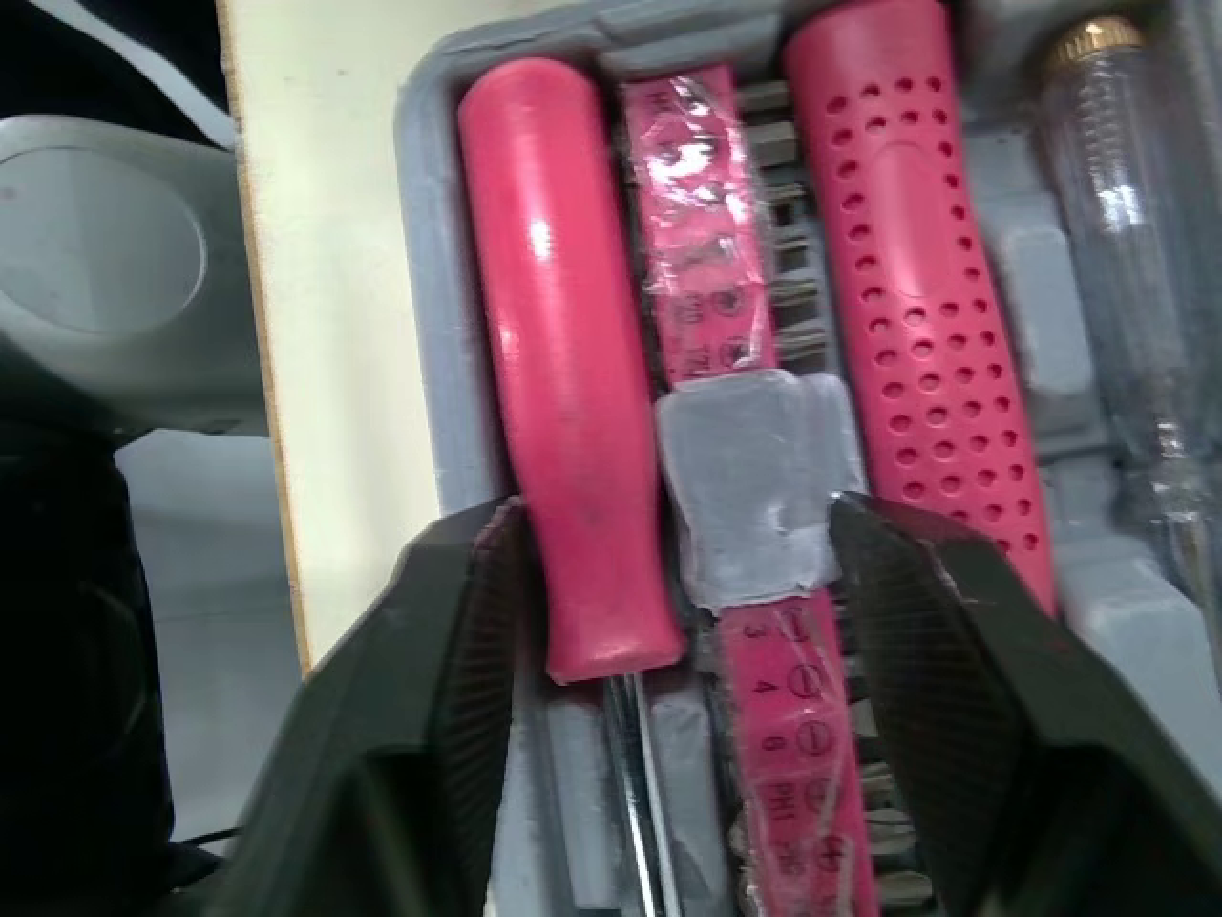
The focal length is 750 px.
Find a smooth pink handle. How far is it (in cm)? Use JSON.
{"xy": [537, 148], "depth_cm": 10.6}
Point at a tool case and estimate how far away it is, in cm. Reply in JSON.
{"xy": [558, 864], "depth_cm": 10.6}
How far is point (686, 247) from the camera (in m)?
0.108
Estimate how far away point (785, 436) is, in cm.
10.4
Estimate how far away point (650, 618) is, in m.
0.103
